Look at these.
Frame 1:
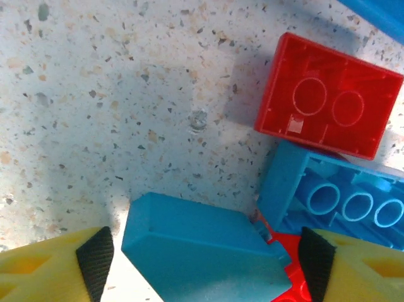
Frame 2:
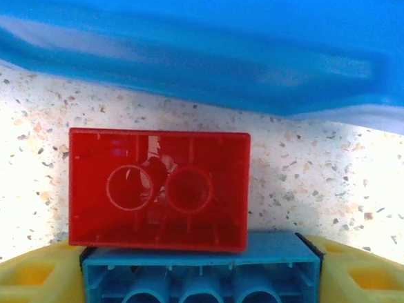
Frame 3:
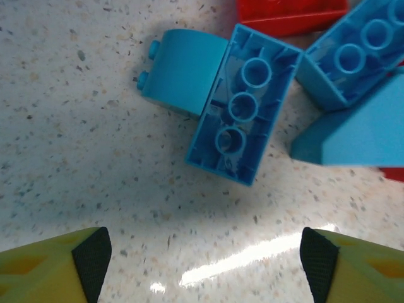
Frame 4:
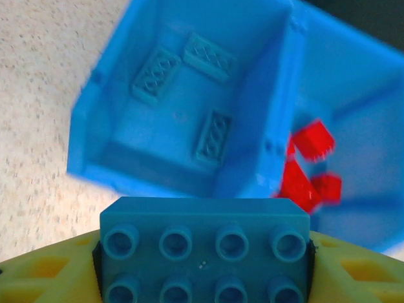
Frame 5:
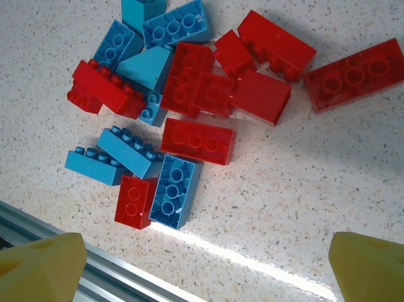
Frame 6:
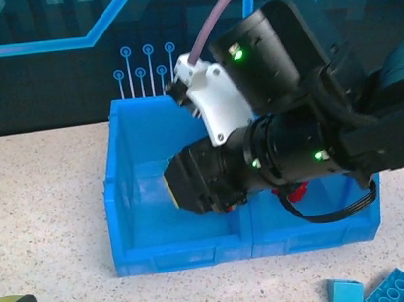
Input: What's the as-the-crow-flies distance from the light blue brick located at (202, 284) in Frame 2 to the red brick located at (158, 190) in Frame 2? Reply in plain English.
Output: Straight-line distance, the light blue brick located at (202, 284) in Frame 2 to the red brick located at (158, 190) in Frame 2: 1.1 in.
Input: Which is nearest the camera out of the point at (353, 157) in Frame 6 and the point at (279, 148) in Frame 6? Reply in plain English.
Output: Between the point at (353, 157) in Frame 6 and the point at (279, 148) in Frame 6, the lens is nearest to the point at (353, 157) in Frame 6.
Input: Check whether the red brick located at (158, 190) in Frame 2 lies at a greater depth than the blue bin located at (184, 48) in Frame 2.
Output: yes
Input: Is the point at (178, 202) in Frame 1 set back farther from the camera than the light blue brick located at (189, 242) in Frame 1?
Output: yes
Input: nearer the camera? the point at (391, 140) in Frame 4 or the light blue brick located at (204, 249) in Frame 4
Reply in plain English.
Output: Between the point at (391, 140) in Frame 4 and the light blue brick located at (204, 249) in Frame 4, the one more in the foreground is the light blue brick located at (204, 249) in Frame 4.
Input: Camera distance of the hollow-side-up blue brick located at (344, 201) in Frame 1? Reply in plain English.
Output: Looking through the camera, the hollow-side-up blue brick located at (344, 201) in Frame 1 is about 3.6 in away.
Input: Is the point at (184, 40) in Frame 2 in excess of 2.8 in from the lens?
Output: no
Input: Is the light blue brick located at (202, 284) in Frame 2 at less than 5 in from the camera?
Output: yes
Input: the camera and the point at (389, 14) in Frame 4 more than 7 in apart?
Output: yes
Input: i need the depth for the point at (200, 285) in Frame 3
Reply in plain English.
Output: The depth of the point at (200, 285) in Frame 3 is 5.3 in.
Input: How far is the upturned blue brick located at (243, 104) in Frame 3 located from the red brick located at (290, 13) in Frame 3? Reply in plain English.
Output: Measured in 3D, the distance from the upturned blue brick located at (243, 104) in Frame 3 to the red brick located at (290, 13) in Frame 3 is 1.8 in.
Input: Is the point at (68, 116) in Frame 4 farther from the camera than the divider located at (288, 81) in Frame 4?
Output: yes
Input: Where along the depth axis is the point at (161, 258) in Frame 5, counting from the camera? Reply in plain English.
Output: Along the camera's viewing axis, the point at (161, 258) in Frame 5 is 10.0 in out.
